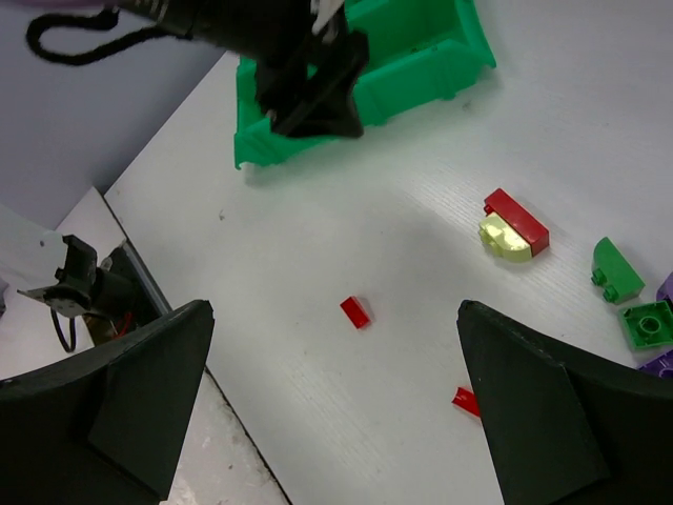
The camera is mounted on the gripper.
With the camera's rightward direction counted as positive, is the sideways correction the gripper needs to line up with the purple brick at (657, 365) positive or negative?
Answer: positive
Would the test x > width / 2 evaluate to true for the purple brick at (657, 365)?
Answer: yes
